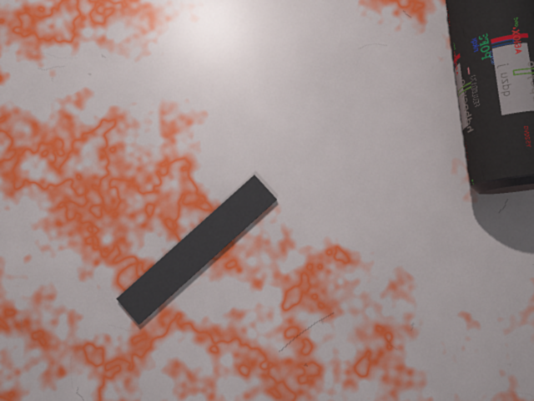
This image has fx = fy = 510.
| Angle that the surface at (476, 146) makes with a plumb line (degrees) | 16 deg |
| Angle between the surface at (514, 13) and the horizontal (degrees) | 3 deg |
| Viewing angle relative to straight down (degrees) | 6 deg |
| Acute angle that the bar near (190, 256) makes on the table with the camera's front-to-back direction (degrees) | 48 deg |
